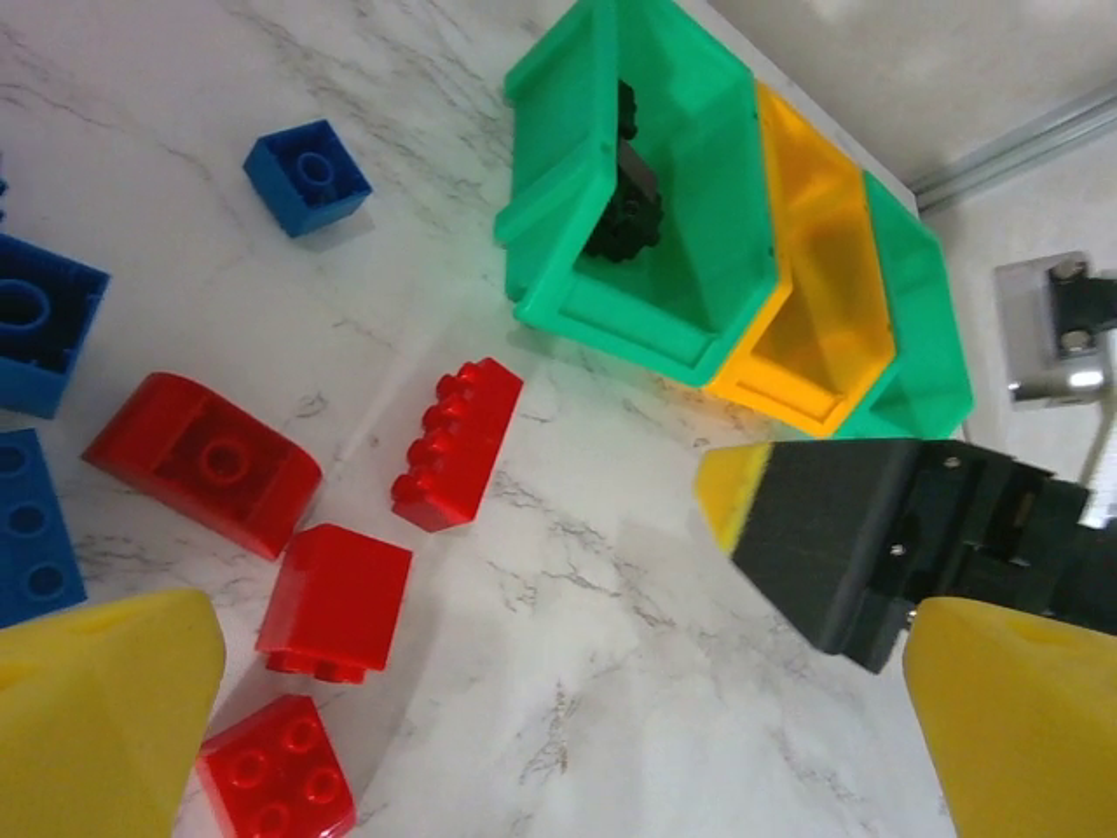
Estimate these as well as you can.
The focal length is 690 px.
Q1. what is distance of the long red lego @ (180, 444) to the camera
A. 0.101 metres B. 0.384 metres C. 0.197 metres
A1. C.

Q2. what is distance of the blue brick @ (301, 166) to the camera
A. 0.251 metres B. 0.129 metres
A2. A.

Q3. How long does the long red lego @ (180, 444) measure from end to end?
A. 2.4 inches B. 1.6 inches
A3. A.

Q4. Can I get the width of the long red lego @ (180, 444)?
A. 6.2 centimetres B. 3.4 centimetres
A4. B.

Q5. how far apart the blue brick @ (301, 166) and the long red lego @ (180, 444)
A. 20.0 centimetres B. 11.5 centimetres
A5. B.

